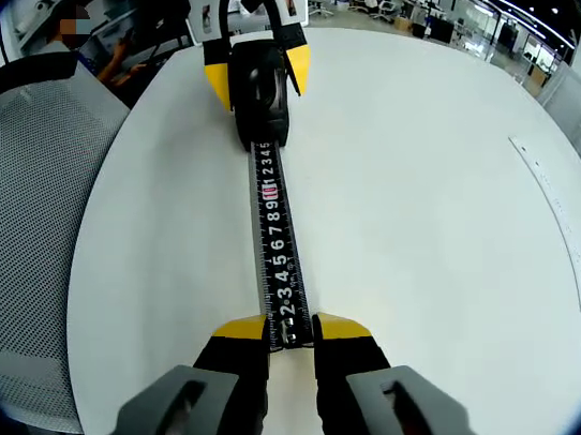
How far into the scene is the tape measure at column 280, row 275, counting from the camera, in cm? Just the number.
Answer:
12.5
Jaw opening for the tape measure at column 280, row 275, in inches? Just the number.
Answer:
1.0
